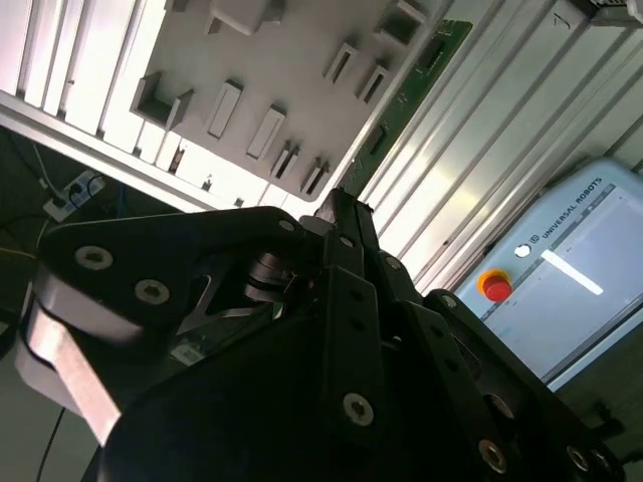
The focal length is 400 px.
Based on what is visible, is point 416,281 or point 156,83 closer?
point 156,83

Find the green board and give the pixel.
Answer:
[417,74]

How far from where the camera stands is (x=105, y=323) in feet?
0.223

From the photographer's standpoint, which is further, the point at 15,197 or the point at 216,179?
the point at 15,197

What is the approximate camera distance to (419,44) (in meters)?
0.369

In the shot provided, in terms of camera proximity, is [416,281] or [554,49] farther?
[416,281]

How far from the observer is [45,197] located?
1338mm

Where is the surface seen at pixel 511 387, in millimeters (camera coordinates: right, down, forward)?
(48, 37, 99)

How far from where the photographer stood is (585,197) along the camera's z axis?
16.15 inches

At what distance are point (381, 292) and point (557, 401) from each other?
5.1 cm

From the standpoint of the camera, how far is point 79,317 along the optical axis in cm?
6.9

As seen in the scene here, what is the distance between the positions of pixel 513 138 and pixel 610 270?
0.204 meters

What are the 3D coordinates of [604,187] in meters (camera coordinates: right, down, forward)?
(0.293, -0.052, 0.405)

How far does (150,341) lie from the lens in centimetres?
6.9

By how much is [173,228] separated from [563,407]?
0.337 ft

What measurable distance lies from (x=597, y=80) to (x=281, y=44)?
1.011 feet

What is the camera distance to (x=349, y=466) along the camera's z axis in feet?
0.206

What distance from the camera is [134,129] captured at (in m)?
0.409
